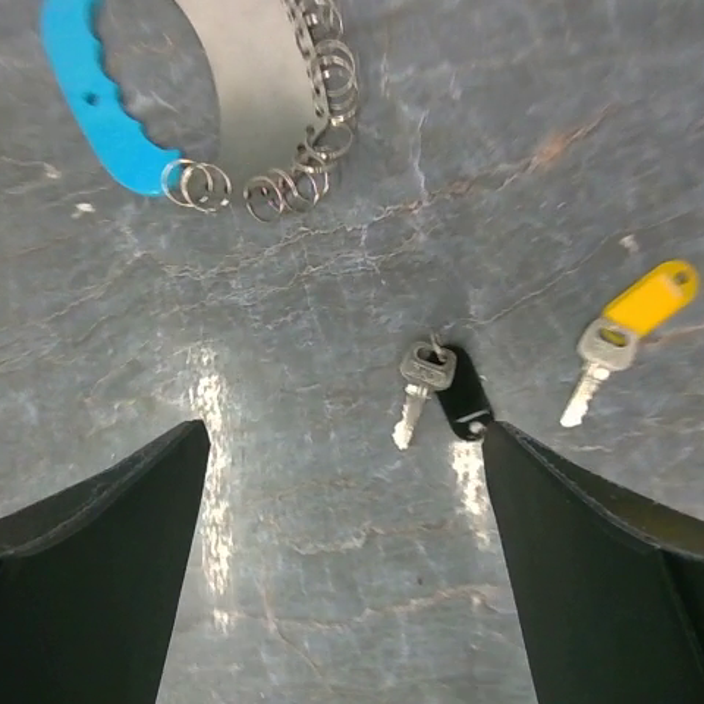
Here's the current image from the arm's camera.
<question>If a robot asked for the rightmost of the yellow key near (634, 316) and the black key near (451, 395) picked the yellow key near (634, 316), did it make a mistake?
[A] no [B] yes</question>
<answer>A</answer>
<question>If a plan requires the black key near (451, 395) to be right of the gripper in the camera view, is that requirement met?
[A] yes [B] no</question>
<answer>A</answer>
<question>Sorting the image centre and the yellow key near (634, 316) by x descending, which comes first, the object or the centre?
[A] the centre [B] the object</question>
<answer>B</answer>
